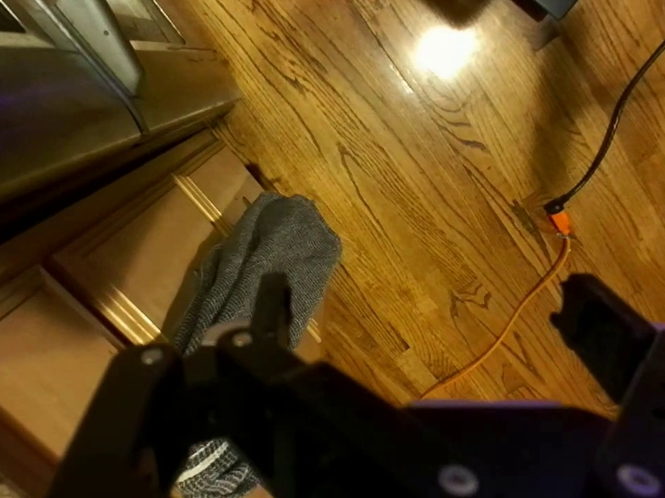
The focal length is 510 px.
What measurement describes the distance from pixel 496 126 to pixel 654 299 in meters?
0.582

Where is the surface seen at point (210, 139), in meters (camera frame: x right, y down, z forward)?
(-0.227, -0.205, 0.947)

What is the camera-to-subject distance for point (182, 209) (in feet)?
2.124

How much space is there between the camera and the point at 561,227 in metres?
1.144

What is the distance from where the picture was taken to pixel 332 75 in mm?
1072

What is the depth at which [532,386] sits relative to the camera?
1.313m

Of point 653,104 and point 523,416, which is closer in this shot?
point 523,416

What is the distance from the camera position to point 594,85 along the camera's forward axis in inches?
41.56

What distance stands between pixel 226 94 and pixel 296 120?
229mm

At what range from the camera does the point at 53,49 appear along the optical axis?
1.471 feet

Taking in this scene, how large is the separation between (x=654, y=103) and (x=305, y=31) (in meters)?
0.739

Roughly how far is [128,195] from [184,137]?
0.864 ft

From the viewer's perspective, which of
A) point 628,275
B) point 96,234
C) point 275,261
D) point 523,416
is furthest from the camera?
point 628,275

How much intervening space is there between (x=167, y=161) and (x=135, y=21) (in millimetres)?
205

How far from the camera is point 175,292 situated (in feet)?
1.718

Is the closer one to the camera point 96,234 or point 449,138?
point 96,234

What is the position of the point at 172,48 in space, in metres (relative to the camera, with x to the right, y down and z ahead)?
(-0.237, -0.297, 0.752)

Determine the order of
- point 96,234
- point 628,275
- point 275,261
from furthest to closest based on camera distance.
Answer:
point 628,275
point 275,261
point 96,234

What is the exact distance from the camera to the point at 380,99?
1087mm

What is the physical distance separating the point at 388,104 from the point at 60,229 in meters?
0.786

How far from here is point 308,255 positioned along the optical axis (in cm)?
60.4

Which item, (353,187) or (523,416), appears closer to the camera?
(523,416)

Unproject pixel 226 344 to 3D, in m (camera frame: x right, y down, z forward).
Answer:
(-0.024, 0.021, 0.113)
